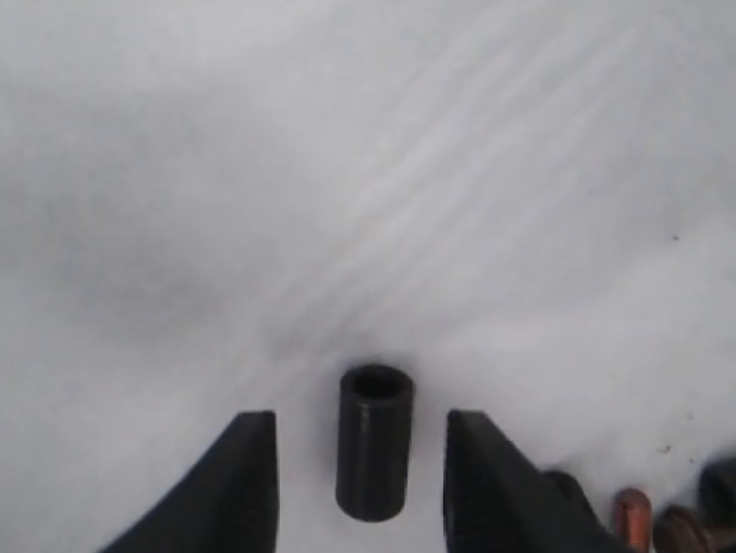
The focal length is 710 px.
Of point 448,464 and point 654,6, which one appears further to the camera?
point 654,6

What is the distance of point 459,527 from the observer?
10.8 cm

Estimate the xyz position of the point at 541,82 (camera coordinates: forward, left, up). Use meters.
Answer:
(0.153, -0.037, 0.042)

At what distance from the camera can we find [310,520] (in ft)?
0.605

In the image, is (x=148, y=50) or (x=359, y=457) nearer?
(x=148, y=50)

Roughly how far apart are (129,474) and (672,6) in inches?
6.29

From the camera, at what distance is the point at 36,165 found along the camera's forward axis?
134mm

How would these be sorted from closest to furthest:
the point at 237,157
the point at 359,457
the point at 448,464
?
the point at 448,464 → the point at 237,157 → the point at 359,457

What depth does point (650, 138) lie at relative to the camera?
0.542 ft

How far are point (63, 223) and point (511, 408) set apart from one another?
0.117 meters

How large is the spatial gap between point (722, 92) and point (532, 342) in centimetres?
7.2

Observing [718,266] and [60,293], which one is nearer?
[60,293]

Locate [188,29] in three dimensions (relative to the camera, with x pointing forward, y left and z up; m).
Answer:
(0.132, 0.033, 0.046)

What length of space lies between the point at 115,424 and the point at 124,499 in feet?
0.068

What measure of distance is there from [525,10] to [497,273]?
0.058 metres

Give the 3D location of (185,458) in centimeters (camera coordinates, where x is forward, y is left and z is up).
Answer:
(16.8, 4.3, -4.3)

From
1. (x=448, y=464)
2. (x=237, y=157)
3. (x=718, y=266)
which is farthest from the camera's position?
(x=718, y=266)

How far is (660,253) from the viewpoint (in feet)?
0.586

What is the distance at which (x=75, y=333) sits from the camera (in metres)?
0.149

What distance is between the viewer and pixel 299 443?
174 mm

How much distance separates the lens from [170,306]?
0.152 meters

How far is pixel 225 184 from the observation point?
0.145 m

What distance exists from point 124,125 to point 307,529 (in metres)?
0.111
